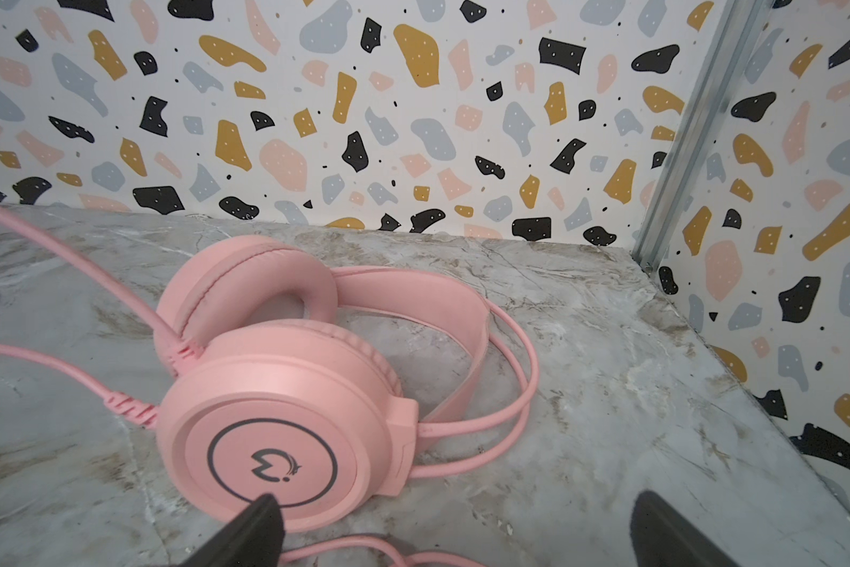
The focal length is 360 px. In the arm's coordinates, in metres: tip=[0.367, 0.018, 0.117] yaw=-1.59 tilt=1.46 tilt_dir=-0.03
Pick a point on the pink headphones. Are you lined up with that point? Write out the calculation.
Pink headphones: at (286, 414)
Going straight down, the gripper lands: below the image
Error right in the image: about -0.064 m
Error up in the image: about 0.045 m
Image right, in the arm's axes = (cos(yaw), sin(yaw)) = (cos(-1.59), sin(-1.59)) = (-0.019, -1.000)
Image up, in the arm's axes = (-sin(yaw), cos(yaw)) = (1.000, -0.019)
Move = error right * image right + error up * image up = -0.064 * (-0.019, -1.000) + 0.045 * (1.000, -0.019) = (0.046, 0.063) m
Target = tip + move = (0.367, 0.018) + (0.046, 0.063) = (0.413, 0.081) m
Length of the move = sqrt(0.046^2 + 0.063^2) = 0.078 m
Lined up (within 0.02 m)? 0.078 >= 0.02, so no
